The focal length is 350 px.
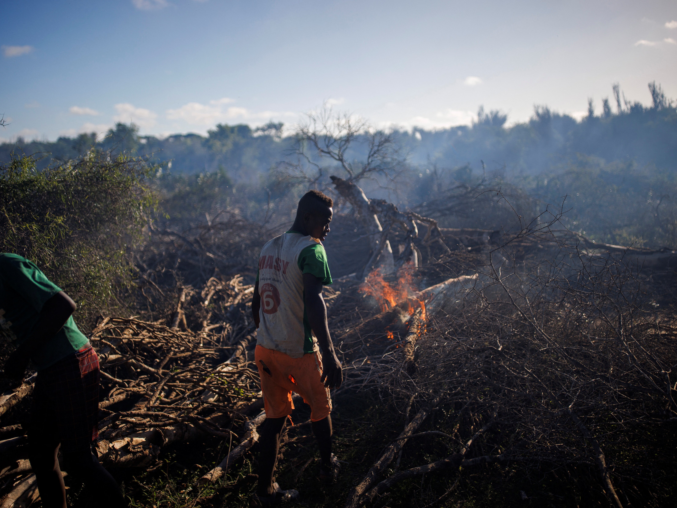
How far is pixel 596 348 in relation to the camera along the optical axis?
3.42 meters

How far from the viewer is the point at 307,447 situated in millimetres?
3037

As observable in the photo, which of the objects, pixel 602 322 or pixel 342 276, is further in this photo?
pixel 342 276

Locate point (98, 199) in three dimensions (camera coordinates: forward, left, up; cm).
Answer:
(539, 381, 87)

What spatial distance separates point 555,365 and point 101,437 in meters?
3.91

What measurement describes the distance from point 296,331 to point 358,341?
278 centimetres

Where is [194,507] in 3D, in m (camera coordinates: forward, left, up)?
(2.29, 0.96, -1.69)

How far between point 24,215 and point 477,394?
5582 mm

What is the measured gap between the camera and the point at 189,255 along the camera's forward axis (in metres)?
9.17

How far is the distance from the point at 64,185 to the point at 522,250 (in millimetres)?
8612

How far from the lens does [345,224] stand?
1113cm

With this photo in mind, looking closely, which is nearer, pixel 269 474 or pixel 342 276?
pixel 269 474

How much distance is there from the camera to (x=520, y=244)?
8.18m

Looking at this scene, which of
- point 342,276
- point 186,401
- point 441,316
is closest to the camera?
point 186,401

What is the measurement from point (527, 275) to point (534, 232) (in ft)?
1.72

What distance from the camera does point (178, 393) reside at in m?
3.29

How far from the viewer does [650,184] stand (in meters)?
17.1

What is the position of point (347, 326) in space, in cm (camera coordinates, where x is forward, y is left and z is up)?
(515, -13, -107)

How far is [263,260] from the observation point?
2.26 meters

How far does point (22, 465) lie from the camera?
84.8 inches

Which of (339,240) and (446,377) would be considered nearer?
(446,377)

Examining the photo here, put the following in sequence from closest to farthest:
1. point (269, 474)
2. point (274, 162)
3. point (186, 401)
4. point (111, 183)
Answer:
point (269, 474)
point (186, 401)
point (111, 183)
point (274, 162)

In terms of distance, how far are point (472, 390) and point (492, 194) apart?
402 inches
